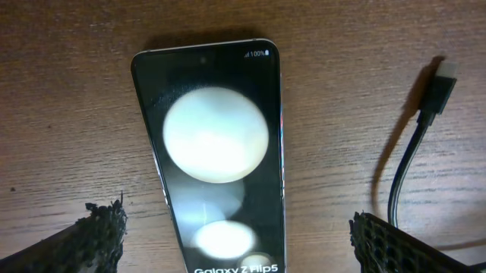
<question>Left or right: which way must the jaws travel to line up with the phone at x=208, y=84?</question>
<answer>Left.</answer>
<question>In the gripper's camera frame: up or down to point at the phone?</question>
<answer>Up.</answer>
<question>What's the distance to the phone from the camera position? I need it in millimeters.</question>
<answer>119 mm.</answer>
